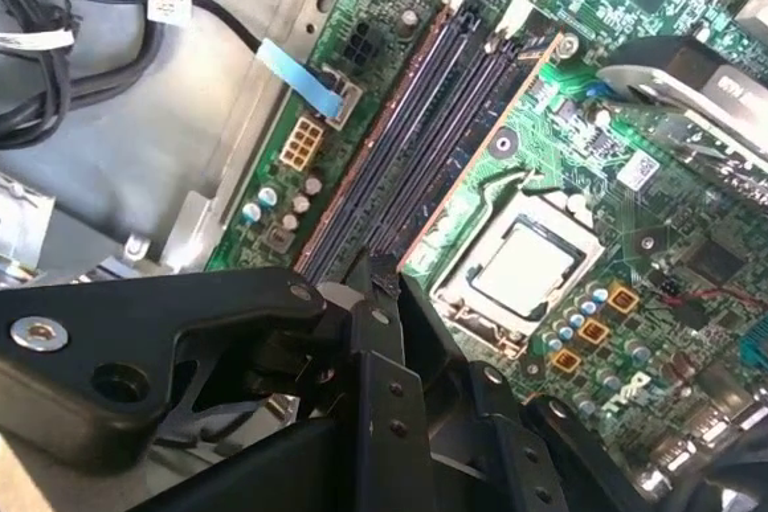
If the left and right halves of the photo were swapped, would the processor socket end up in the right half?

no

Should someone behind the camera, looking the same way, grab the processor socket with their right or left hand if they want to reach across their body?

left

